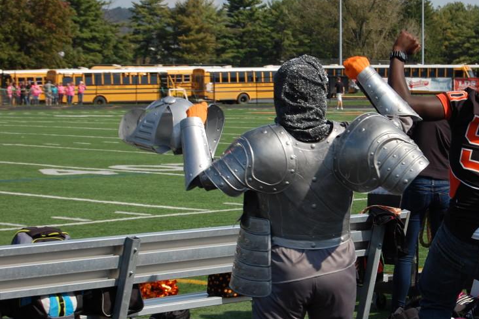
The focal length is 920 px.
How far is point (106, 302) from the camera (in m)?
5.160
